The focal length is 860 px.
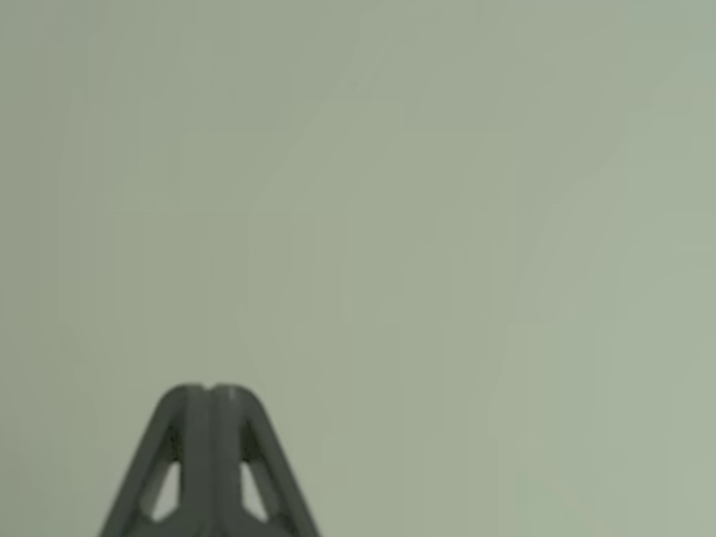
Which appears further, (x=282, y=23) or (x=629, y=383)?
(x=629, y=383)

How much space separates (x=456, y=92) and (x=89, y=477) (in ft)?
1.47

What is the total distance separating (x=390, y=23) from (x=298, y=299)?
208 mm

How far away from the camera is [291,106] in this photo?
57.5 centimetres

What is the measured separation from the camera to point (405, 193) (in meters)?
0.61

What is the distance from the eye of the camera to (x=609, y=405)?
0.71 meters

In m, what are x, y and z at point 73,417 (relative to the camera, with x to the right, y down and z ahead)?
(-0.240, 0.126, 0.689)

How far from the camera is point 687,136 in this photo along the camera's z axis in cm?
59.7

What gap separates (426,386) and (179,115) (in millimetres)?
293

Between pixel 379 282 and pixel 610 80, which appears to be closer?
pixel 610 80

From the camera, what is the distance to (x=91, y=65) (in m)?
0.55

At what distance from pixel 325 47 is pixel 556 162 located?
17.2cm

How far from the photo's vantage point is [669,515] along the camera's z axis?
78.0cm

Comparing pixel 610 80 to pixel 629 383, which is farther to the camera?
pixel 629 383

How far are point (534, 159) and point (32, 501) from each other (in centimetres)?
52.1

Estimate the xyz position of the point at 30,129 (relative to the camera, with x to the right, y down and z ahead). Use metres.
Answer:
(-0.223, -0.099, 0.565)

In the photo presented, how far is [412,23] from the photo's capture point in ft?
1.81

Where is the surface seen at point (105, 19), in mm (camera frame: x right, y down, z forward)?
(-159, -160, 535)

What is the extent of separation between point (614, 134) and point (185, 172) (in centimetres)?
28.1

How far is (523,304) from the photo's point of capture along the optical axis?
0.66 meters

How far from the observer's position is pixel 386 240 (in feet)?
2.06
